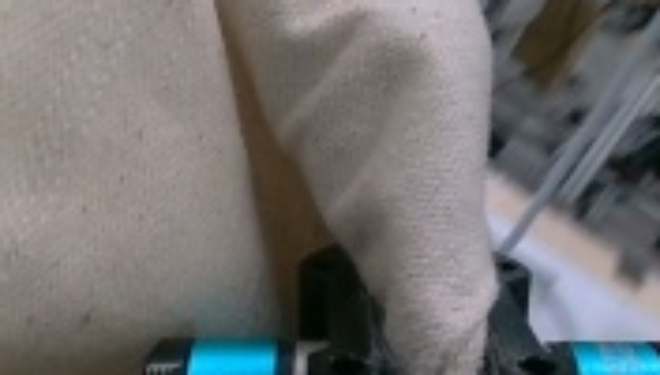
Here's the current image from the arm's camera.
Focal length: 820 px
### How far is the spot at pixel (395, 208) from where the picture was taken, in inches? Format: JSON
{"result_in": 3.6}

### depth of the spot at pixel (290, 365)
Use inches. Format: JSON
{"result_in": 3.3}

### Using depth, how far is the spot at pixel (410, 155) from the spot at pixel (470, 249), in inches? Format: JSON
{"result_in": 0.5}

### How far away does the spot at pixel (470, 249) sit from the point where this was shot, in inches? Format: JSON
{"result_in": 3.6}

